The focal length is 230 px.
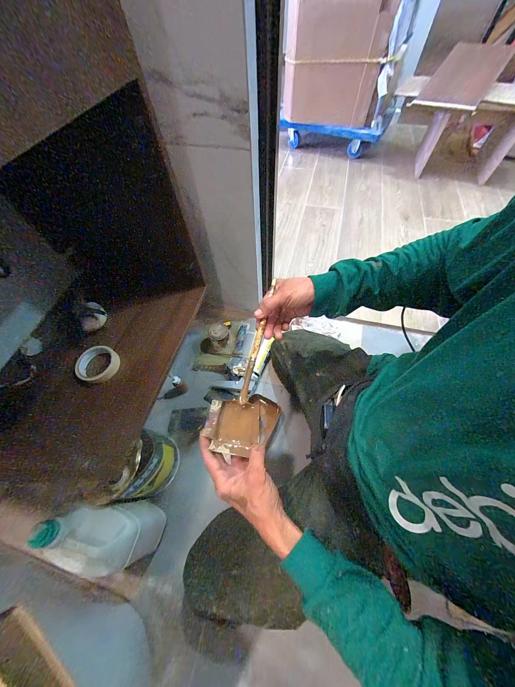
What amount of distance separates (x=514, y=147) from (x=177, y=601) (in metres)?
2.499

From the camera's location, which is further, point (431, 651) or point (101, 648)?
point (101, 648)

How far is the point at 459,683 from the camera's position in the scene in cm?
21.2

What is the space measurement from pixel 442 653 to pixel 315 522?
19.2 centimetres

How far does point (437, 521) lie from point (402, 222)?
1345 mm

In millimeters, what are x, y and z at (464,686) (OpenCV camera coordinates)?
(184, 306, 209)

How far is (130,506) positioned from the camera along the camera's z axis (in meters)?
0.589

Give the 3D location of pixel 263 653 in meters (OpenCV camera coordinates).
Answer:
(0.015, 0.793, 0.600)

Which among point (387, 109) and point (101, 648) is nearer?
point (101, 648)

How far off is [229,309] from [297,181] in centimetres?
129.3

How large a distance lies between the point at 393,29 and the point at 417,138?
2.511ft

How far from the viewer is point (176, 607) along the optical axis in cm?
58.6

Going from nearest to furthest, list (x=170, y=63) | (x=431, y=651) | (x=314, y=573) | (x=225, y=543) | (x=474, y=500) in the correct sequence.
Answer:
(x=474, y=500) < (x=431, y=651) < (x=314, y=573) < (x=170, y=63) < (x=225, y=543)

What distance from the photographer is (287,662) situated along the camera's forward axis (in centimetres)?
59.5

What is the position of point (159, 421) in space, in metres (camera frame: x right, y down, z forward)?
(-0.311, 0.249, 0.746)

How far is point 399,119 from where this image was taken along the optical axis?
162.6 cm

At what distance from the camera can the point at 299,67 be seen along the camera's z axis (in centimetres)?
141.9

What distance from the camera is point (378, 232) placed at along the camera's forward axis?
46.59 inches

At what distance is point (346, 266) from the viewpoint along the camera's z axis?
380 mm

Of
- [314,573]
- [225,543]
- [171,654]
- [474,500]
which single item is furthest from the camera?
[171,654]

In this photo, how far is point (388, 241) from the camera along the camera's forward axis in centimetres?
122.1

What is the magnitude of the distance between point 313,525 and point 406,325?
2.551 feet

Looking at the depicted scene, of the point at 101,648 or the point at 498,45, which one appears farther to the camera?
the point at 498,45
